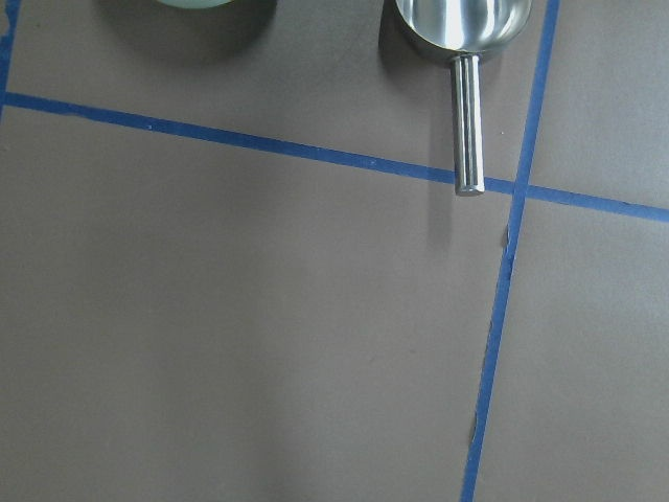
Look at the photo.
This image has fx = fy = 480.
Question: what is distance of pixel (145, 474) to the camera
Answer in metres.
Answer: Roughly 0.365 metres

Question: what is distance of pixel (275, 413) to the camera
Answer in metres.
Answer: Roughly 0.371 metres

Question: what is distance of pixel (72, 198) to the camera
Answer in metres.
Answer: Roughly 0.359 metres

Question: what is distance of pixel (513, 439) to the camera
Answer in metres.
Answer: Roughly 0.384 metres

Question: what is distance of pixel (582, 73) to the camera
Answer in metres.
Answer: Roughly 0.383 metres

Question: what is distance of pixel (646, 454) to the camera
Answer in metres.
Answer: Roughly 0.392 metres

Question: What's the camera depth reading for pixel (477, 233) (metres)?
Answer: Roughly 0.379 metres

Question: I need the actual distance from pixel (275, 413) to pixel (646, 454), not the on-screen one. Answer in metres.
Answer: Roughly 0.303 metres

